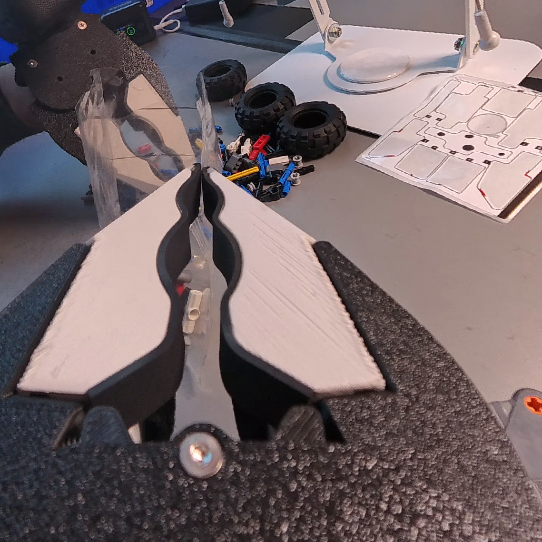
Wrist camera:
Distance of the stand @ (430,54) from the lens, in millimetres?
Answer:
364 millimeters
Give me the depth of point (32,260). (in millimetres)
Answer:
295 millimeters
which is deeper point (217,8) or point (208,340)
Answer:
Point (217,8)
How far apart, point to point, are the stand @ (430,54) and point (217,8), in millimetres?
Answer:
355 millimeters
